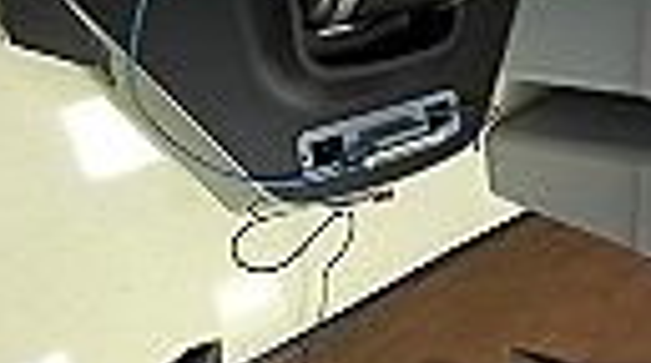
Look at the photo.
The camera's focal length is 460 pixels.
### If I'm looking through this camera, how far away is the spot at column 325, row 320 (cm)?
Around 102.3 centimeters.

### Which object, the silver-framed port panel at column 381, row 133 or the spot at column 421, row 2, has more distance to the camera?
The silver-framed port panel at column 381, row 133 sits farther back.

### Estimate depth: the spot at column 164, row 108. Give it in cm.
Depth: 44.7 centimeters.

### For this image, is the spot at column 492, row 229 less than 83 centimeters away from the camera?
no

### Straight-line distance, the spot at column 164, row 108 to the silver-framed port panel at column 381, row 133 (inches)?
Approximately 9.2 inches.

